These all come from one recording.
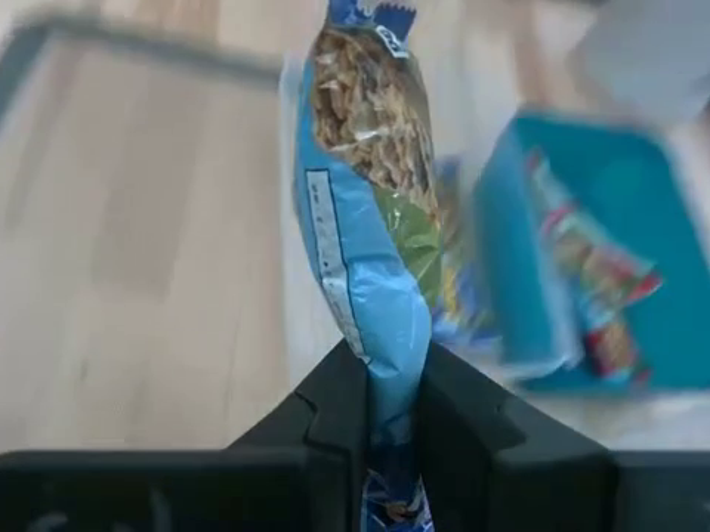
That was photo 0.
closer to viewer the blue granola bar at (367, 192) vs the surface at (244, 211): the blue granola bar at (367, 192)
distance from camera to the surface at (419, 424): 8.9 centimetres
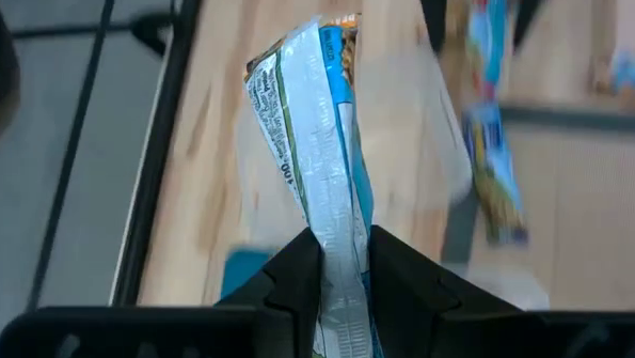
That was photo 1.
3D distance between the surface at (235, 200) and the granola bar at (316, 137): 34.1 centimetres
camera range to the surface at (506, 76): 35.0 centimetres
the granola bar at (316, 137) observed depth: 9.5 centimetres
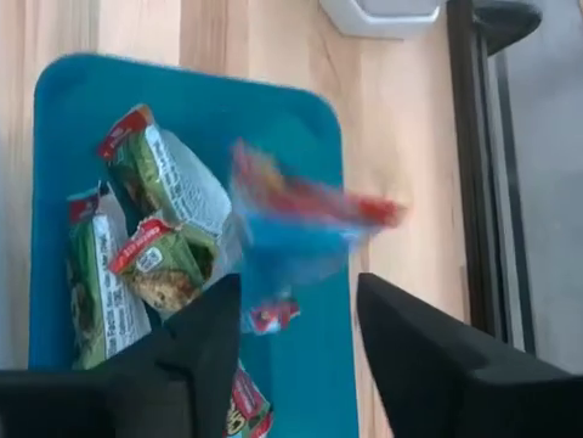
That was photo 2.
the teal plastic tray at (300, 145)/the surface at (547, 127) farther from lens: the surface at (547, 127)
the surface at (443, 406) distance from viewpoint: 6.7 centimetres
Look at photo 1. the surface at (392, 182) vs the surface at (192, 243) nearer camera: the surface at (392, 182)
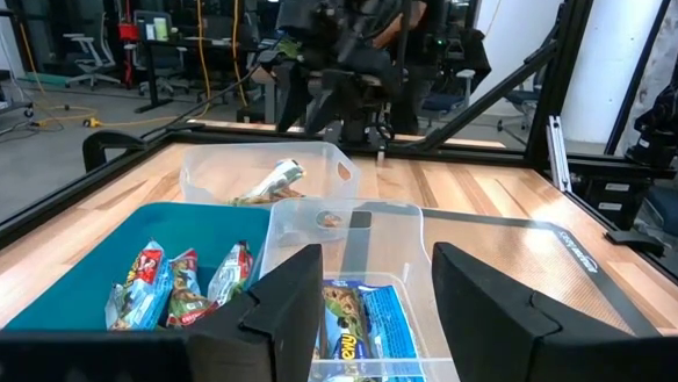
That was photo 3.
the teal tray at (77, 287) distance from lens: 26.9 centimetres
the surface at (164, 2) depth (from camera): 365.0 centimetres
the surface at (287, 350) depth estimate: 6.6 centimetres
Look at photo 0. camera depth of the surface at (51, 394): 23.9 centimetres
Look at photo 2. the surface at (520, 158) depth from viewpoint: 184.9 centimetres
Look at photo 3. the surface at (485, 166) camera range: 74.1 centimetres
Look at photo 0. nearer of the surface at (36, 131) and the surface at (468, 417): the surface at (468, 417)
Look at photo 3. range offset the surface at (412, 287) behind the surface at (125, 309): 9.3 centimetres
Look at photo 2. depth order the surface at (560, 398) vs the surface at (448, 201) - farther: the surface at (448, 201)
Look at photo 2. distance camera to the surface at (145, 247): 16.1 centimetres
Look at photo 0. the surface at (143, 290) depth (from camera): 27.4 centimetres
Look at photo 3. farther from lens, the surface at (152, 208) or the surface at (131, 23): the surface at (131, 23)
